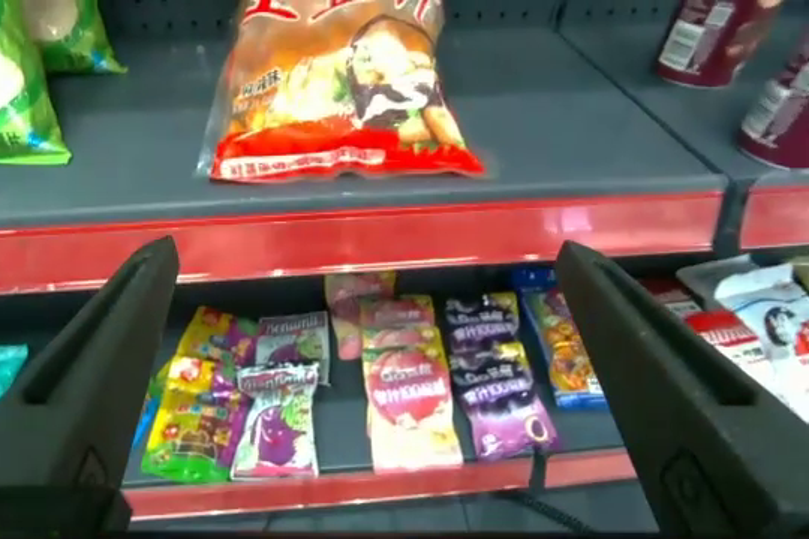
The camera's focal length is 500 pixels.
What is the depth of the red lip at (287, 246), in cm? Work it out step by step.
Actual size ≈ 3.7 cm
Edges: (286, 214), (289, 274)
Apparent size = √((289 − 286)² + (274 − 214)²) = 60 px
Depth = focal length × actual size / apparent size = 500 × 3.7 / 60 = 30.8 cm
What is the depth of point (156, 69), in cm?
44.1
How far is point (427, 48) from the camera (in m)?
0.31
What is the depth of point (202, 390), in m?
0.66
